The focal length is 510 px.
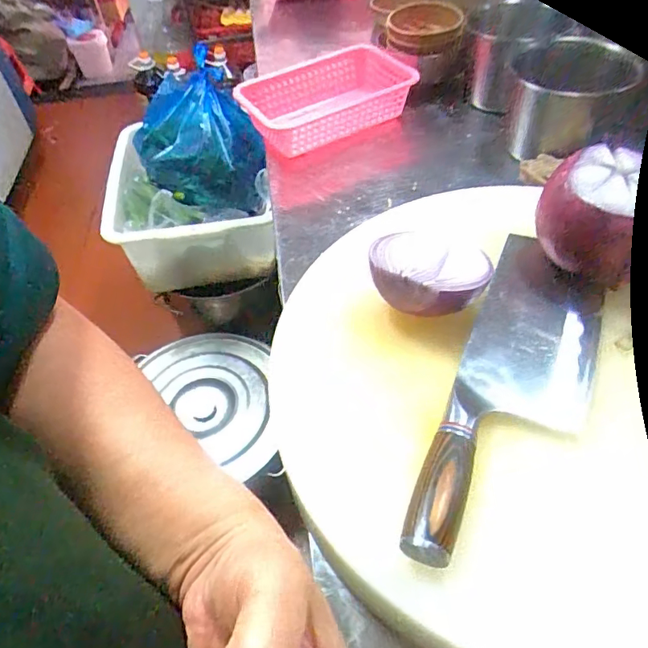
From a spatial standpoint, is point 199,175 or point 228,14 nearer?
point 199,175

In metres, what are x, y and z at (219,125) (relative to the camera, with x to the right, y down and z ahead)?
(-0.222, -0.422, 1.091)

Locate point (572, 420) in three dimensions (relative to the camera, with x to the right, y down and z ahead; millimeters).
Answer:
(175, 68, 361)

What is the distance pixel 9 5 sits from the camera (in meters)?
2.181

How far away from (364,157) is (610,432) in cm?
50.4

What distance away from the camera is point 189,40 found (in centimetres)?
190.1

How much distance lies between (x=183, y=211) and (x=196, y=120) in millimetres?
191

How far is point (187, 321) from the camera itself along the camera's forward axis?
1.342 m

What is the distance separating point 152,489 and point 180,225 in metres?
0.912

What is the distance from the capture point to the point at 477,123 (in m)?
0.712

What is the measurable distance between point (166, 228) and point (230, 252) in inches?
5.61

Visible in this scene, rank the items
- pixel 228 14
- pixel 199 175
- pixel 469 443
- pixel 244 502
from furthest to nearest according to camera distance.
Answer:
pixel 228 14, pixel 199 175, pixel 469 443, pixel 244 502

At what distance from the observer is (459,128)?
722mm

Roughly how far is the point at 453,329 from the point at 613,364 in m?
0.120

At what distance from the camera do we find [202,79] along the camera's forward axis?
1.068m

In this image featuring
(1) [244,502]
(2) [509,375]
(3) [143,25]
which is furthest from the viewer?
(3) [143,25]

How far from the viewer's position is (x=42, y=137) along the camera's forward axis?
204.7 cm

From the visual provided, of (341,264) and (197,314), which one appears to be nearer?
(341,264)

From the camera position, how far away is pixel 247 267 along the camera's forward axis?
116.7cm

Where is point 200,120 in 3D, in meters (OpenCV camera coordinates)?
(-0.257, -0.425, 1.066)

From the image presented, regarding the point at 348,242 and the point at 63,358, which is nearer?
the point at 63,358

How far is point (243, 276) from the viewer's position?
3.938 feet

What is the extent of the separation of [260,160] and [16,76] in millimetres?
1847
